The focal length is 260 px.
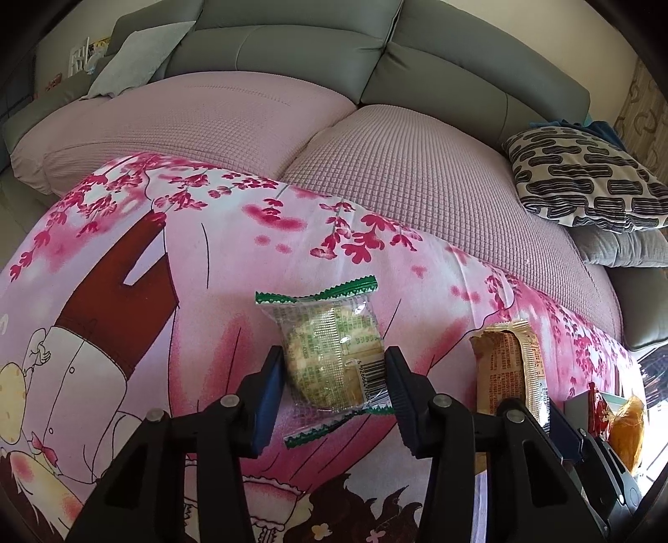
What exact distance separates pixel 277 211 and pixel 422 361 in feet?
0.505

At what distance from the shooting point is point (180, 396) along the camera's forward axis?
0.101 metres

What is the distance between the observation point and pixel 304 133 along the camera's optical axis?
36.3 centimetres

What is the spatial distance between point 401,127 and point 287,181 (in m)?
0.288

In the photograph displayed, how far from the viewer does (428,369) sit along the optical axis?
5.85 inches

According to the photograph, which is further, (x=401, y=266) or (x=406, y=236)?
(x=406, y=236)

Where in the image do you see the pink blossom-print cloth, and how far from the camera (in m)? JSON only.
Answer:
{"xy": [209, 267], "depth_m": 0.146}

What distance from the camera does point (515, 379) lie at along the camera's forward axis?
0.358ft

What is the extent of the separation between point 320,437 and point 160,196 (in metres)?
0.214

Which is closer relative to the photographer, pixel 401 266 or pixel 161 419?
pixel 161 419

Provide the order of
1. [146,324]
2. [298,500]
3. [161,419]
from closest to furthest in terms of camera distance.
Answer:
[161,419]
[298,500]
[146,324]

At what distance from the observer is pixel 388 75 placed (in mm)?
530

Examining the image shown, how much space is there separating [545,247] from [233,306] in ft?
1.293

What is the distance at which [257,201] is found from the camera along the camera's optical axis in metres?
0.197

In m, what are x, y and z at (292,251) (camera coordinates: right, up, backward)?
(-0.028, 0.025, -0.174)

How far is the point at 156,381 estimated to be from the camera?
0.100 meters

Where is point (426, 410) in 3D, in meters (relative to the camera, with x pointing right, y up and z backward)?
(0.030, -0.040, -0.073)

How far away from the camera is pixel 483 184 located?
12.37 inches
